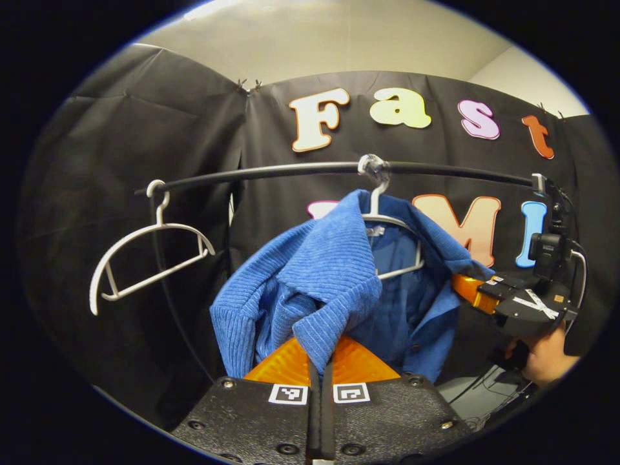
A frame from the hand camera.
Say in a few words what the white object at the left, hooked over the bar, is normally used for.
Hanging up clothes
How much is the distance from the surface at (x=440, y=180) to the black rail at (x=294, y=171) in inches? Leave out the unit.
21.4
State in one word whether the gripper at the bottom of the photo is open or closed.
Closed
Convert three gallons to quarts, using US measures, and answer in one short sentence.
Three US gallons is 12 quarts.
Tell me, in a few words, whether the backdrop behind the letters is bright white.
No, it's black.
Please determine whether the surface at (x=302, y=214) is closer to the camera than the surface at (x=333, y=316). Reply YES or NO.
NO
The black rail at (x=294, y=171) — depth in inches? Leave out the unit.
10.1
